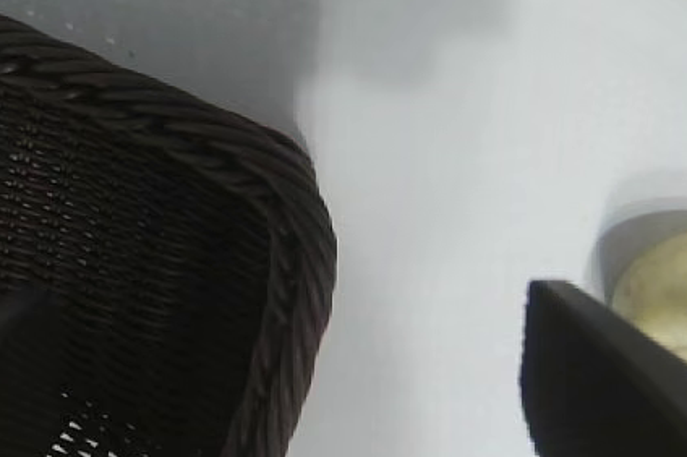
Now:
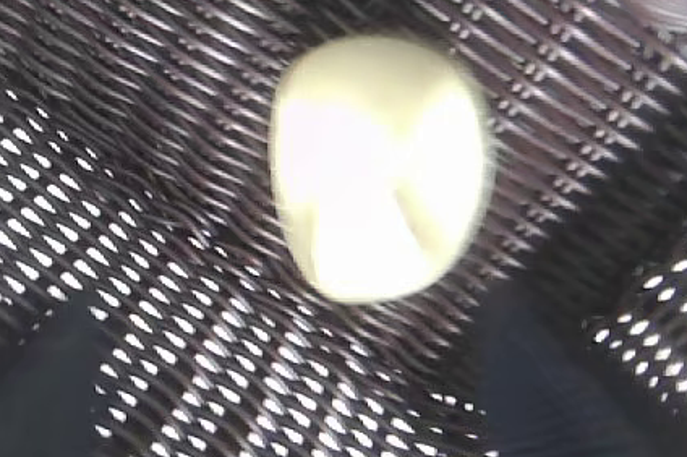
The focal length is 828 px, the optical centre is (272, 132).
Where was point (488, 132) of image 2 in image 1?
hidden
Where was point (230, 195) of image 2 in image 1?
hidden
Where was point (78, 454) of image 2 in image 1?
on the gripper
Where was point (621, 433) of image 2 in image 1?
on the gripper
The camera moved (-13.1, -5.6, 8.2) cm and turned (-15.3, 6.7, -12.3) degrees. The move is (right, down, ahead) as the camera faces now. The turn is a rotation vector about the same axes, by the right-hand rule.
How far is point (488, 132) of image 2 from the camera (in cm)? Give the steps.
Match in image 1: hidden, so can't triangulate
Depth ≈ 22.0 cm
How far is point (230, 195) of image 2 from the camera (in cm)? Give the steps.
Match in image 1: hidden, so can't triangulate
Depth ≈ 24.3 cm
